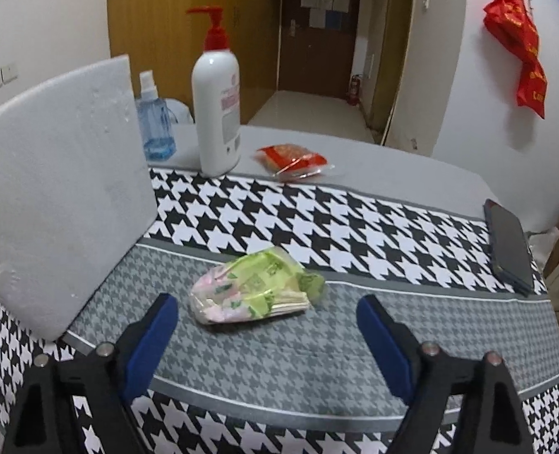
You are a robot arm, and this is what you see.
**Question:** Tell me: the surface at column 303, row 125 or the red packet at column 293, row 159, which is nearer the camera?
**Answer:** red packet at column 293, row 159

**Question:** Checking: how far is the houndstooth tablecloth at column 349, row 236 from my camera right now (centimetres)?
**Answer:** 23.5

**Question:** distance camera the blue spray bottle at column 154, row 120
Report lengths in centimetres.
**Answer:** 28.7

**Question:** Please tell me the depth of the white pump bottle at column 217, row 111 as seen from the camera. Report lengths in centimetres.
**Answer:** 23.8

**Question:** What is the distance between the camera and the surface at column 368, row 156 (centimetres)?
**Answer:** 35.9

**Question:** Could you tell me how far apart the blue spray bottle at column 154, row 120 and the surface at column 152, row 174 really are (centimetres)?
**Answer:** 7.4

